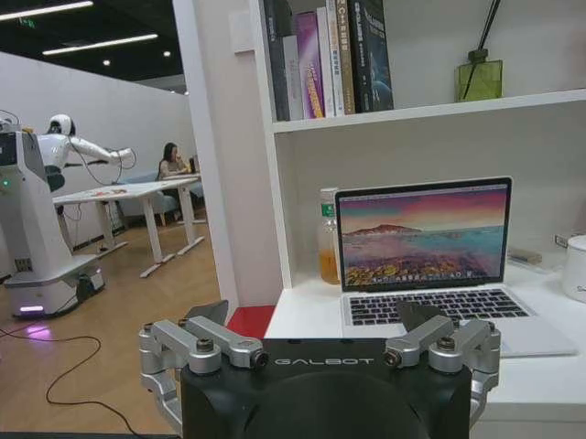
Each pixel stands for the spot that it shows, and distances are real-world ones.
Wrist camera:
**Judging from the image, how far is point [87, 86] from point [110, 91]? Tell me briefly.**
0.4 metres or so.

**Looking at this photo, what's the depth of point [124, 93]? Tell me briefly.**
5.2 metres.

**Give the 3D distance separating point [124, 93] and point [317, 102]. Tell me briefly.**
Roughly 5.4 metres.

**I need to know: is point [123, 300] over 1 metre from the camera? True or false?**
true

**How far back from the lens is point [149, 91]? Tell me briefly.**
It's about 5.3 metres away.

